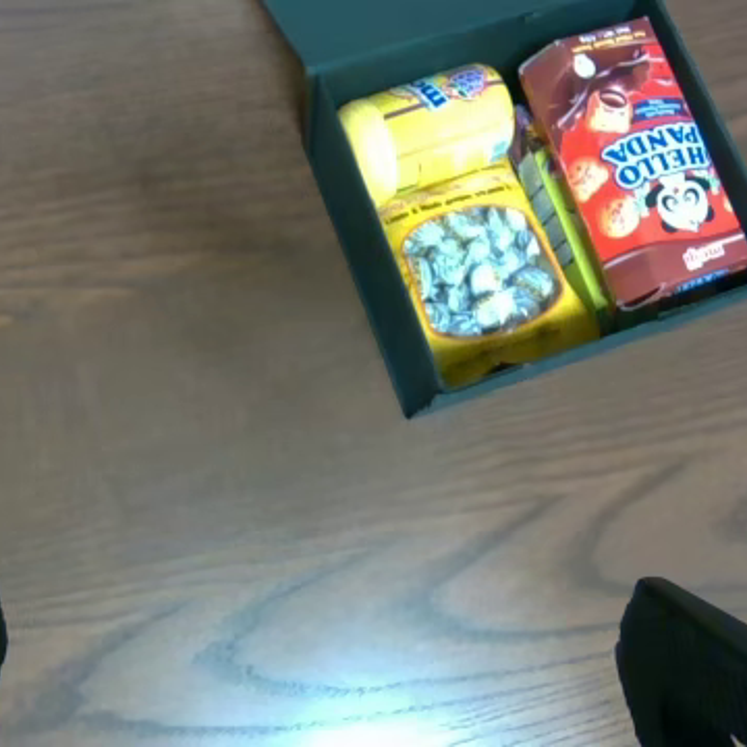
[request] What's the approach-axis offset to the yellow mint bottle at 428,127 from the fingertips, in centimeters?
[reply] Close to 30.4 cm.
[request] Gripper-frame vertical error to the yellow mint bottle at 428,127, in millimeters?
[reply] Shift 33 mm up.
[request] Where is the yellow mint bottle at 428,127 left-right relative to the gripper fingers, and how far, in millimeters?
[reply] 65 mm to the right, approximately.
